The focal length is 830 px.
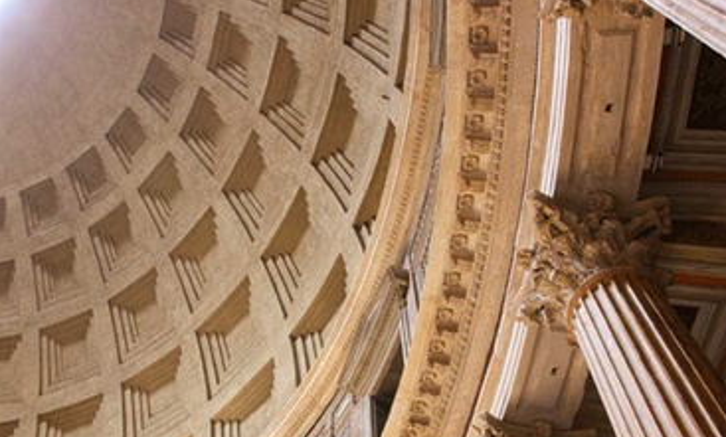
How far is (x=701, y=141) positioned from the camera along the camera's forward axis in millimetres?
7263

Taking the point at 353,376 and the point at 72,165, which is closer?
the point at 353,376

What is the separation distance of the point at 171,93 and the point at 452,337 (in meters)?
11.9

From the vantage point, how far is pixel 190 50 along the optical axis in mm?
17972

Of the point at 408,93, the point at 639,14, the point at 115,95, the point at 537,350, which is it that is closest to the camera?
the point at 639,14

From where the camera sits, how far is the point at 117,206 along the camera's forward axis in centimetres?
1899

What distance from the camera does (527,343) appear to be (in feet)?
23.8

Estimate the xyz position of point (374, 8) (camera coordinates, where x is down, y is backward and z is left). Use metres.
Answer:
(-3.44, -14.18, -0.16)

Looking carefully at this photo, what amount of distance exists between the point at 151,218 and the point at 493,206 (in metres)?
12.0

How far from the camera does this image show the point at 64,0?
1918 centimetres

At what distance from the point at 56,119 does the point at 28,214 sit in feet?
8.01

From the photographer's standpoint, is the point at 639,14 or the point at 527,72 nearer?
the point at 639,14

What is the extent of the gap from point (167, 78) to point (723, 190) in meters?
13.8

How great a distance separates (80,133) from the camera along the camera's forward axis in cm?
1958

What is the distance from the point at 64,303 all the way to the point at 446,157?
13.7 m

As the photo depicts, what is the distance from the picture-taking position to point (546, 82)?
24.1ft

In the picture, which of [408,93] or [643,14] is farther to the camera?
[408,93]

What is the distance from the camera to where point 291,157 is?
15.7 meters

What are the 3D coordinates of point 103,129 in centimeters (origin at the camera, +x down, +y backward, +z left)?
(-204, -1932, 609)

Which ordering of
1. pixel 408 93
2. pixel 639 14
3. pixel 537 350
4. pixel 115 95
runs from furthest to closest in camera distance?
pixel 115 95 > pixel 408 93 > pixel 537 350 > pixel 639 14

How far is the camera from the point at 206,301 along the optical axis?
55.3 ft

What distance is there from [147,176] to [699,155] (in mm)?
13691

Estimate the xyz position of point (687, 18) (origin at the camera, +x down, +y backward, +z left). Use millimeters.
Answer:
(-1082, -4794, -1776)
